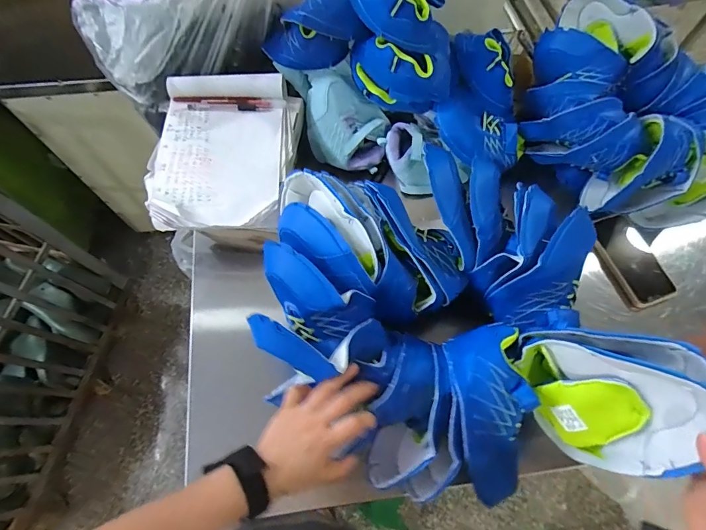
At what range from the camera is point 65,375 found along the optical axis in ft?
3.391

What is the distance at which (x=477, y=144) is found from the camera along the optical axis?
681mm

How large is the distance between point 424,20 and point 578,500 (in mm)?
1357

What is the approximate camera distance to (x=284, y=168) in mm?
607

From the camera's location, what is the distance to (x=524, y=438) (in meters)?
1.126

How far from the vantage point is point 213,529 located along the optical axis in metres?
0.360

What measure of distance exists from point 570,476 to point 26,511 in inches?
59.42

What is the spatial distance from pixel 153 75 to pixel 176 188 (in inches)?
8.74

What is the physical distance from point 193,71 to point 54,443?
1.010 meters

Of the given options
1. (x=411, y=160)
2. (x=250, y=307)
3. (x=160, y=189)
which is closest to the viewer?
(x=160, y=189)

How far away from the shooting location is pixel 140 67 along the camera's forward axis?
0.614m

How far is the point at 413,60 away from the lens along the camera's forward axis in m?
0.597

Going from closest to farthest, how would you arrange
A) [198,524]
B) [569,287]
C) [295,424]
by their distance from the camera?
[198,524]
[295,424]
[569,287]

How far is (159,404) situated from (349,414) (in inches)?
43.32

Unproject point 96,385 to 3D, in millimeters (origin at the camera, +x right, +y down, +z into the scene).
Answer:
(-815, 382, 1233)

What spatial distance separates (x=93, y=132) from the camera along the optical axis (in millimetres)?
978

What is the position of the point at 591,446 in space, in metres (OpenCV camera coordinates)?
(0.275, 0.209, 0.447)

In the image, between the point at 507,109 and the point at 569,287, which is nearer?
the point at 569,287

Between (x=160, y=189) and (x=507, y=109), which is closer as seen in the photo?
(x=160, y=189)

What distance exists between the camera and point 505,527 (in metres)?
1.148

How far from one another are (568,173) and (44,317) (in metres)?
1.217

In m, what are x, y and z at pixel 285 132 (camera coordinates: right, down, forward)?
(-0.111, -0.217, 0.635)
